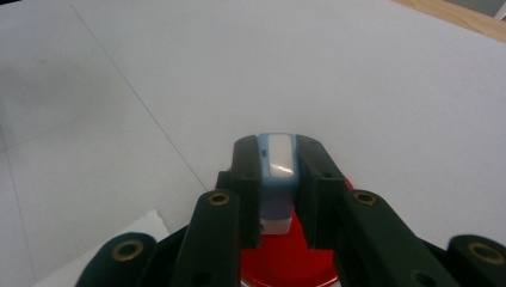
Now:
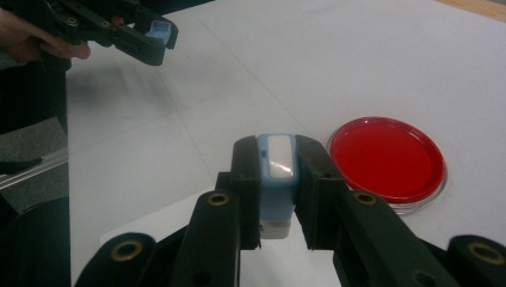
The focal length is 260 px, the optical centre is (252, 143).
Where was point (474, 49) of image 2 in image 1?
[398, 45]
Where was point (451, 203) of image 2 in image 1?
hidden
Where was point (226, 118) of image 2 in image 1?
[79, 160]
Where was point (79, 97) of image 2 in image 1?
out of view
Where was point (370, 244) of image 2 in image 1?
on the gripper
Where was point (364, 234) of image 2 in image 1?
on the gripper
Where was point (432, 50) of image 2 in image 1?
[355, 47]
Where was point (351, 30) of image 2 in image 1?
[264, 22]
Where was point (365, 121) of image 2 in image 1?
hidden
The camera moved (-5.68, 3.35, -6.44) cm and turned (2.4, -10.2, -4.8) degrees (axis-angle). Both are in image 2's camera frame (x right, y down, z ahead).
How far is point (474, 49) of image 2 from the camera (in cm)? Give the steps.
Same point in image 1: (398, 45)
Lens distortion: small
Without the rotation = (398, 45) rotated by (-2.4, 10.2, 4.8) degrees = (472, 61)
Parallax in y = 61 - 49 = 12 px
Pixels from centre = 61 - 143 = -82 px
Depth = (focal length * move down - pixels from centre * move ahead) / parallax = (260 * 3.35 - (-82) * (-6.44)) / 12 = (871 - 528.08) / 12 = 342.92 / 12 = 28.6 cm
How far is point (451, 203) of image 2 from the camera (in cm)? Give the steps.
Same point in image 1: hidden, so can't triangulate
Depth by eye ≈ 17.1 cm
